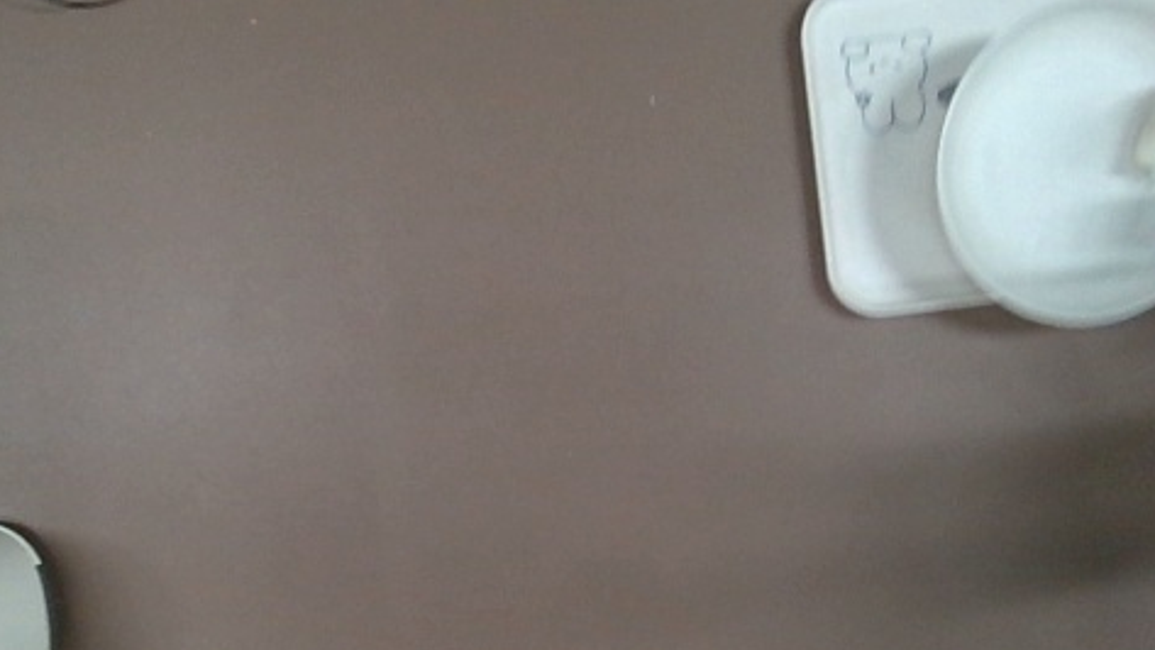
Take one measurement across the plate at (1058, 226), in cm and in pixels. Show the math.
True size ≈ 20.4 cm
Edge pixels: (1071, 5), (1091, 324)
Apparent size = √((1091 − 1071)² + (324 − 5)²) = 320 px
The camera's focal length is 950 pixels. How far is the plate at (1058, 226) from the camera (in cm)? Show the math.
Distance = focal length × true size ÷ apparent size = 950 × 20.4 ÷ 320 = 60.6 cm
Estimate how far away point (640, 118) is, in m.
0.629
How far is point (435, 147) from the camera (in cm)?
63.3
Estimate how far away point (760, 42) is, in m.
0.625
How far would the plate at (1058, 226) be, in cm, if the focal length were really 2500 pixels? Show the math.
Distance = focal length × true size ÷ apparent size = 2500 × 20.4 ÷ 320 = 159.4 cm
